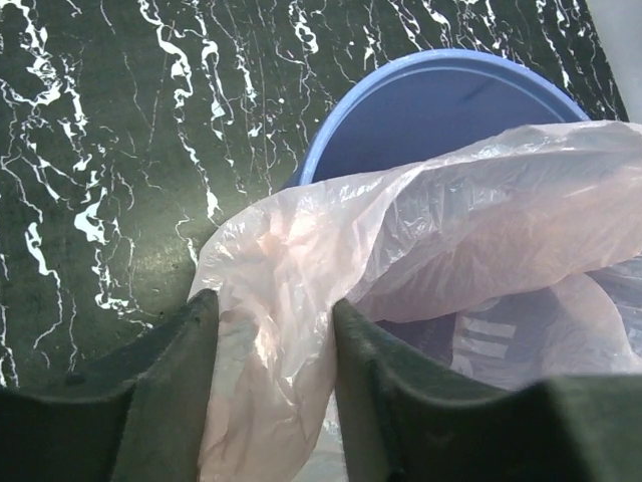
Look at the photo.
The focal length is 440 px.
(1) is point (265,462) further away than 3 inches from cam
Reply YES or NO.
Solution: YES
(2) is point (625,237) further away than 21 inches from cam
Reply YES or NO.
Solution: NO
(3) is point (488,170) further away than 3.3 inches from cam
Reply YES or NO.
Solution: YES
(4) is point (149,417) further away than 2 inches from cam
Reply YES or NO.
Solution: YES
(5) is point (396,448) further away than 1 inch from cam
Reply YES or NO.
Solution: YES
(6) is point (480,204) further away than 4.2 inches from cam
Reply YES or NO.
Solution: YES
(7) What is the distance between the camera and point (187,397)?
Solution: Around 3.9 inches.
